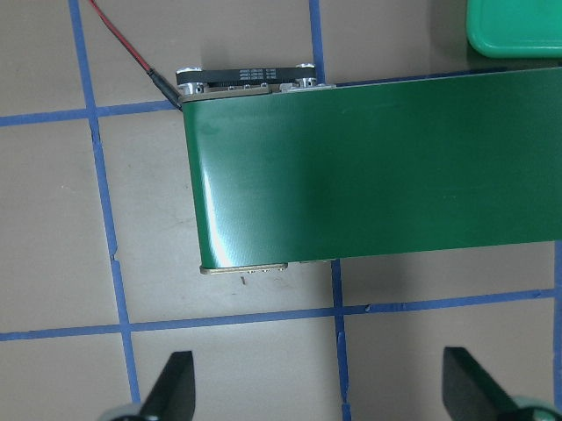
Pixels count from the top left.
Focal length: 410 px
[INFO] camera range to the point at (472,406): 0.121m
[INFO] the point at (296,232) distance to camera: 0.363m
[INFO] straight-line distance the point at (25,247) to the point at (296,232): 0.307m
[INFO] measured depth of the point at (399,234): 0.362m
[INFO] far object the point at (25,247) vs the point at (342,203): the point at (25,247)
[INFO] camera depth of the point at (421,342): 0.454m
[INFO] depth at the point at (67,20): 0.408m
